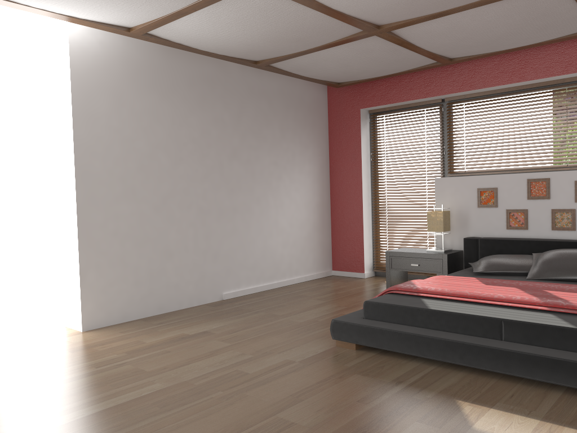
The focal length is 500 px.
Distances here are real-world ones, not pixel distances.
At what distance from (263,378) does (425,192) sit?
144 inches

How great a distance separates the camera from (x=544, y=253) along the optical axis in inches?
164

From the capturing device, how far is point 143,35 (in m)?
4.00

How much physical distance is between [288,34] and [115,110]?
1.59 meters

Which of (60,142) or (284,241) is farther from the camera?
(284,241)

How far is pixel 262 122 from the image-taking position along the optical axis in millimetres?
5594

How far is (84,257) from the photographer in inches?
160

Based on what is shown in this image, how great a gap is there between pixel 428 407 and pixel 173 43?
11.2 ft

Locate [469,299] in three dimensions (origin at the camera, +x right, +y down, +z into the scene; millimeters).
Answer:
(1178, 542, 3260)

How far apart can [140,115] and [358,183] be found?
9.45ft

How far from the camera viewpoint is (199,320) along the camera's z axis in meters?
4.30

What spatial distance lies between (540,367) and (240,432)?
1543 mm

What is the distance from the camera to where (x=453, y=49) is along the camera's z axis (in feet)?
15.1

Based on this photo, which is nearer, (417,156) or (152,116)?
(152,116)

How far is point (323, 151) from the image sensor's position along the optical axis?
21.1ft

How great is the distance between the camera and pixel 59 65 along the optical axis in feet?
13.4

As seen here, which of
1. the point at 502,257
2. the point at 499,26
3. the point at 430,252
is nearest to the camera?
the point at 499,26

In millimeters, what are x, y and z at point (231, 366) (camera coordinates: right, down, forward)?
(-350, 926, 3091)

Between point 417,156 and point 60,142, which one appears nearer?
point 60,142

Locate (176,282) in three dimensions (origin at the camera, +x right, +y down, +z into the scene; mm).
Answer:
(-1062, 620, 4721)

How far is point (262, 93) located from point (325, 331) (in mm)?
2930

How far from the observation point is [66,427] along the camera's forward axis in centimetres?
231

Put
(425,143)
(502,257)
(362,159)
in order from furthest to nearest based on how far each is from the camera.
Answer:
(362,159)
(425,143)
(502,257)
